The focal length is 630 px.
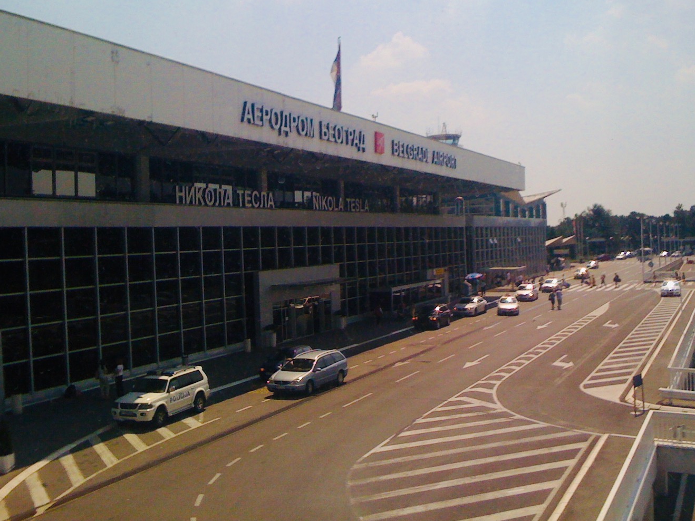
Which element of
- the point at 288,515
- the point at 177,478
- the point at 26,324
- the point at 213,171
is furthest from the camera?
the point at 213,171

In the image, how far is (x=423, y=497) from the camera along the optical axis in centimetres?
1294

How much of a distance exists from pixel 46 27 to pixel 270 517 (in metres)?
16.2

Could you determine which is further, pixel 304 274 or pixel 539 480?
pixel 304 274

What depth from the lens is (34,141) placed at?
2400cm

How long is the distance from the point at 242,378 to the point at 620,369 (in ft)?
53.1

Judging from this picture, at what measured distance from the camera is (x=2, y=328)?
22.0m

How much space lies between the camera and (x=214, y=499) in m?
13.3

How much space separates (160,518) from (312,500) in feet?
9.85

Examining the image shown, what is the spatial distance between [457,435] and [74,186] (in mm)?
18227

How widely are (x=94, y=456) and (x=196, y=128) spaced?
13.0 metres

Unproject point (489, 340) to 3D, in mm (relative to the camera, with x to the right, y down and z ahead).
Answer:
(8220, 4662, 36327)

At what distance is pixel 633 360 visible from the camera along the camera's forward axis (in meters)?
28.3

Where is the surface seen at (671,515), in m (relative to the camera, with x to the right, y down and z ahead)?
(8.59, 6.78, 16.64)

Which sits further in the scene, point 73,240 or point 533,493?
point 73,240

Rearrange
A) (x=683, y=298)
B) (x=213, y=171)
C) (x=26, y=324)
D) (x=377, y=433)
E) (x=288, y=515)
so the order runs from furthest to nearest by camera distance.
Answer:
(x=683, y=298) > (x=213, y=171) > (x=26, y=324) > (x=377, y=433) > (x=288, y=515)

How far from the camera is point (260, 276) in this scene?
112 feet

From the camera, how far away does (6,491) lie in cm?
1470

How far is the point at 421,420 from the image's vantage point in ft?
63.4

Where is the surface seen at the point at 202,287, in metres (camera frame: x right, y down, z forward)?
(-7.10, 1.30, 30.90)

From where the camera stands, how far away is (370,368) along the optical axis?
1149 inches

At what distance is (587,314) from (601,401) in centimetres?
2739
